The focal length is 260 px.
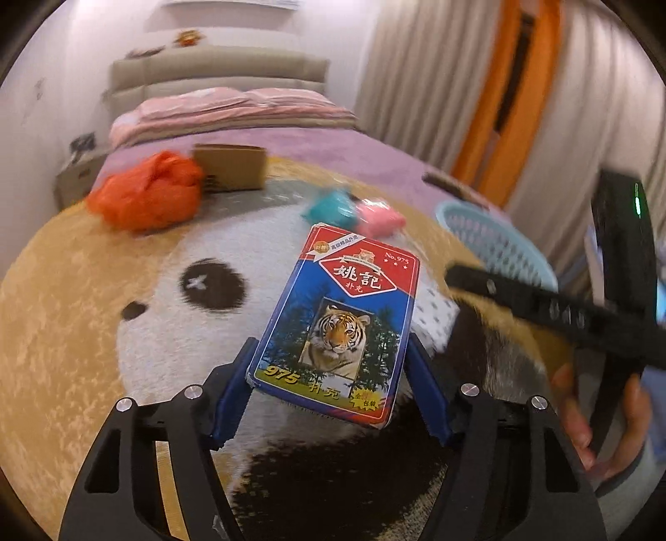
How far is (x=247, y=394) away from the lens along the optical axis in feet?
0.29

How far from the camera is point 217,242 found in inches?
7.81

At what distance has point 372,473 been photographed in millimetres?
100

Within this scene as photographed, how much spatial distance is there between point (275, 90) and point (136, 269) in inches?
73.04

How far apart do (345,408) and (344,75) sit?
9.806 feet

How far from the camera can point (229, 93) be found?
1.24 meters

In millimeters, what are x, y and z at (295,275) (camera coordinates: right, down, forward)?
(-17, 0, 112)

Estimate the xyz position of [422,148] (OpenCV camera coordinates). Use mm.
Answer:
(775, -1118, 1943)

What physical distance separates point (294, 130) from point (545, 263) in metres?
1.53

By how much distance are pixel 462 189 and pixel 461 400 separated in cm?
132.5

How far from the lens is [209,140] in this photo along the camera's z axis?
3.460 feet

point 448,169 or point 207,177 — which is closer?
point 207,177

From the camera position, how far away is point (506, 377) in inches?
6.02

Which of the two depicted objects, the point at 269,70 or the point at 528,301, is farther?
the point at 269,70

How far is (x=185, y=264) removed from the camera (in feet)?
0.57

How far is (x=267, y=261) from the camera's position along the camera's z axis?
0.19 meters

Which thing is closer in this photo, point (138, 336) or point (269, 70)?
point (138, 336)
